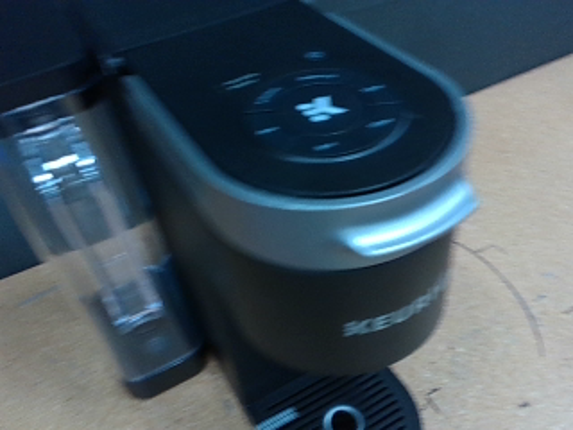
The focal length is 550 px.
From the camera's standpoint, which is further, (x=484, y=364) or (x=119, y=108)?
(x=484, y=364)

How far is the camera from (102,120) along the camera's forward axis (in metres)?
0.310

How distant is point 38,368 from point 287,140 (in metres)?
0.411

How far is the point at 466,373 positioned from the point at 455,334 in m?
0.040

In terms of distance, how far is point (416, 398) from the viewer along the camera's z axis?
18.14 inches

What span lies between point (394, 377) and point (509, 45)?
0.517 meters

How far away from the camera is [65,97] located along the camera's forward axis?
11.27 inches

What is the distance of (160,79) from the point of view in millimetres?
257

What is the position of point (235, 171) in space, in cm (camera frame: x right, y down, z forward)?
(-2.2, -1.6, 20.4)

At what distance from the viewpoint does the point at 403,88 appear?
237mm

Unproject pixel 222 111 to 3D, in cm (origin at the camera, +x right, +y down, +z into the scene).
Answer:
(-3.1, -4.4, 23.3)

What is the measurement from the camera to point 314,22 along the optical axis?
11.45 inches

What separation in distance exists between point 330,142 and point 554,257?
434 millimetres

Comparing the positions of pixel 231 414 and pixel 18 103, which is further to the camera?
pixel 231 414

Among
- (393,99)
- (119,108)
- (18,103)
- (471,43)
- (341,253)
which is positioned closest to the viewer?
(341,253)

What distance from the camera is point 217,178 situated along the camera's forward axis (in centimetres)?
20.4

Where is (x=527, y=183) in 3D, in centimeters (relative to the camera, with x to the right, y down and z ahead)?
(27.0, -3.6, 64.2)

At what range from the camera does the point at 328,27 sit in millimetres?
285

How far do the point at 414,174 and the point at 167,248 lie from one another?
0.244 meters

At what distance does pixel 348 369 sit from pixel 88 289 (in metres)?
0.201

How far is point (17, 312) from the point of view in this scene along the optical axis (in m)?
0.556

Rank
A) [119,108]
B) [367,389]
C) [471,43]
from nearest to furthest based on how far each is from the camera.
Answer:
[119,108]
[367,389]
[471,43]

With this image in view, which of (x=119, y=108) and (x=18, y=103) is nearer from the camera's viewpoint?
(x=18, y=103)
